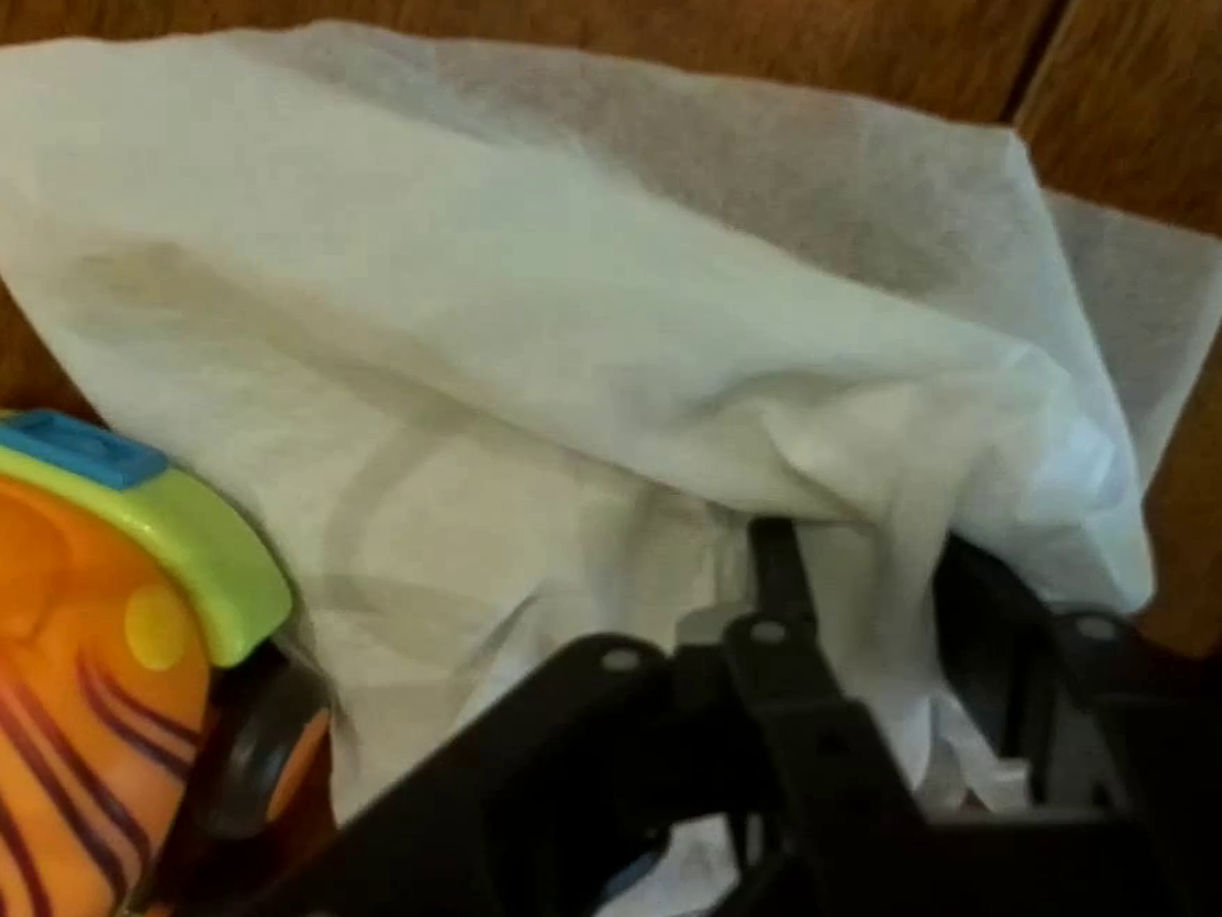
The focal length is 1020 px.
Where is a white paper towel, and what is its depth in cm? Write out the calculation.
Position in the image: (541, 307)
Endpoints: (120, 430), (1192, 383)
Span in the image = √((1192 - 120)² + (430 - 383)²) = 1073 px
Real span ≈ 17.4 cm
Distance = focal length × real span / span in the image = 1020 × 17.4 / 1073 = 16.5 cm
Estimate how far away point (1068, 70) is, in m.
0.151
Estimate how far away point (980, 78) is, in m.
0.152
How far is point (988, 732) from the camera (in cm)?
14.7
